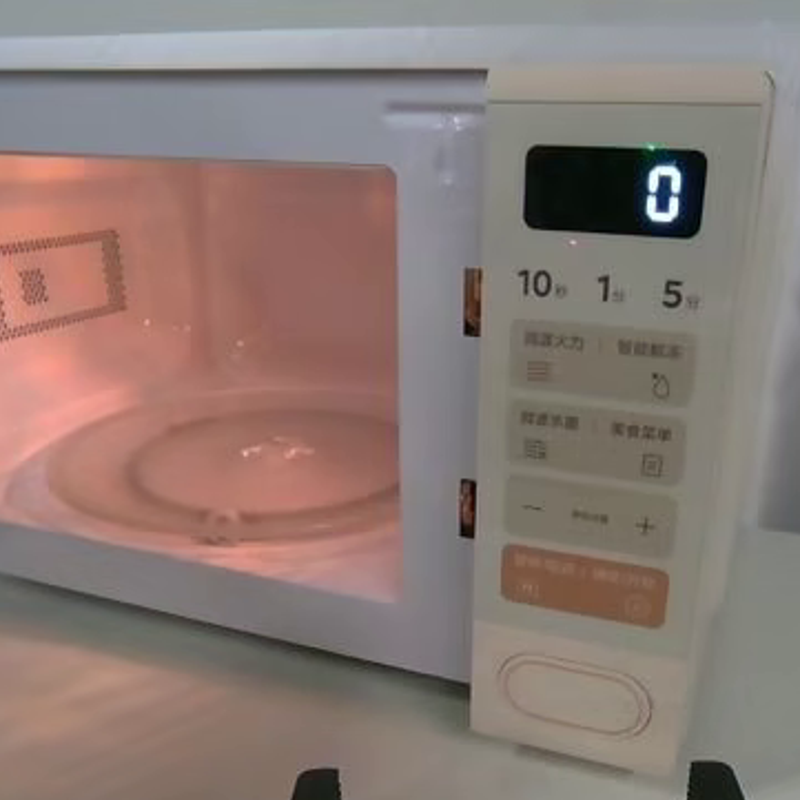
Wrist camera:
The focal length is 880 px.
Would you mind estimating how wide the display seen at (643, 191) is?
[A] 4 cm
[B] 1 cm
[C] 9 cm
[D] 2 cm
[D]
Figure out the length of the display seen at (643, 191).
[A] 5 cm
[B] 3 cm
[A]
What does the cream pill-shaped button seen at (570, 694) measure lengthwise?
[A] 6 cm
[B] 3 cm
[A]
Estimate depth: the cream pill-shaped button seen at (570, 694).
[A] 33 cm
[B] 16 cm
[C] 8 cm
[A]
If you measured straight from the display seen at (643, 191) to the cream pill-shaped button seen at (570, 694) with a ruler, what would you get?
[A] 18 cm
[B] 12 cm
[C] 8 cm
[A]
